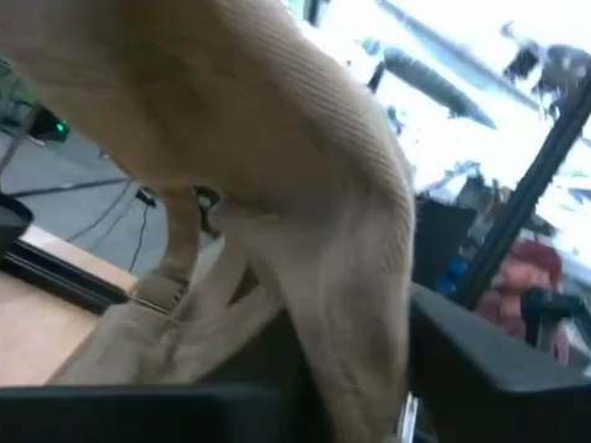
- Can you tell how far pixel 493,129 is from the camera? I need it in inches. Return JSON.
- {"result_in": 134.7}
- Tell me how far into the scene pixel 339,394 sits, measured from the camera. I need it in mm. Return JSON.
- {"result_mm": 75}
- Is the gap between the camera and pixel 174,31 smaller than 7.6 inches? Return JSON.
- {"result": true}
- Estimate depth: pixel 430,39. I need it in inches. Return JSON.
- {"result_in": 137.8}
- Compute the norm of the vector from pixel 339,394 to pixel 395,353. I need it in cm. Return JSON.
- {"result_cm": 1.3}
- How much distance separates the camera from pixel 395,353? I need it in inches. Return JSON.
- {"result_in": 3.0}
